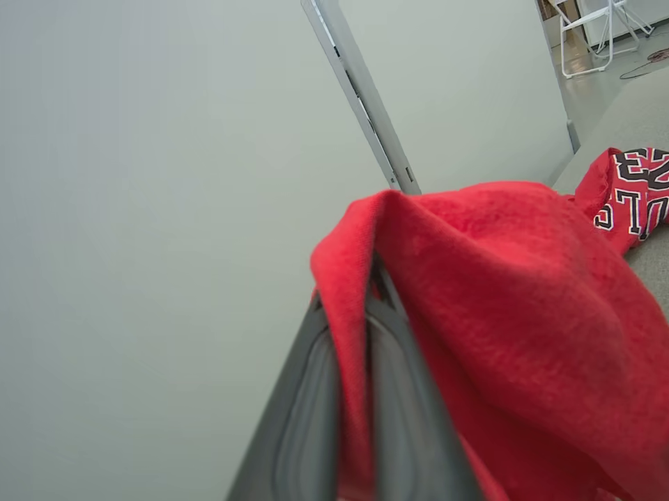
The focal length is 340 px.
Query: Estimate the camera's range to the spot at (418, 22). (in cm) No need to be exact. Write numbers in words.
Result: Seventy-eight centimetres.
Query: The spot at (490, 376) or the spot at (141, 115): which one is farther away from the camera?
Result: The spot at (141, 115).
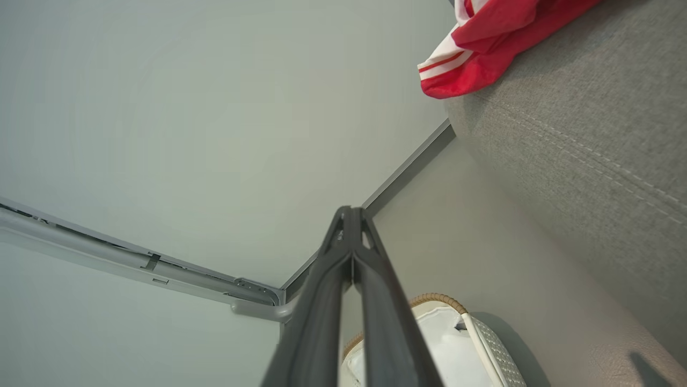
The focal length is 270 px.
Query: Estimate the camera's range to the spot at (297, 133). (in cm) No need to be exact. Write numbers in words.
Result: Sixty-four centimetres.
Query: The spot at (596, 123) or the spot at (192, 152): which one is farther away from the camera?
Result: The spot at (192, 152).
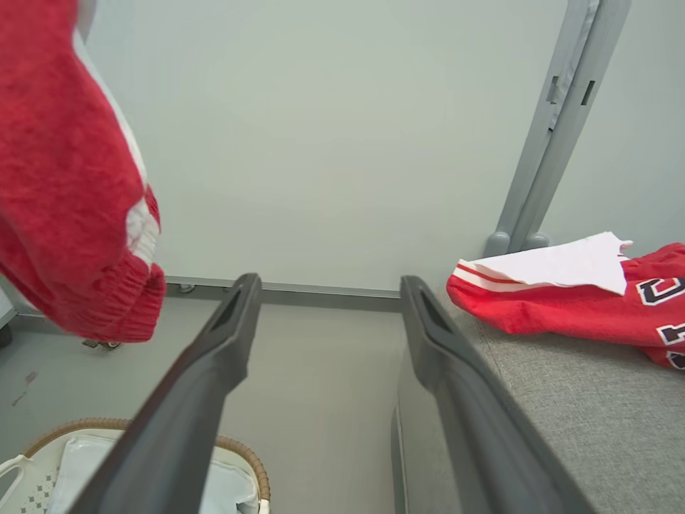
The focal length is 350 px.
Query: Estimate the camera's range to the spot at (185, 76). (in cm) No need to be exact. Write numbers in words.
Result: Fifty-four centimetres.
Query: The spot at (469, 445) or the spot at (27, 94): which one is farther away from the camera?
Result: The spot at (27, 94).
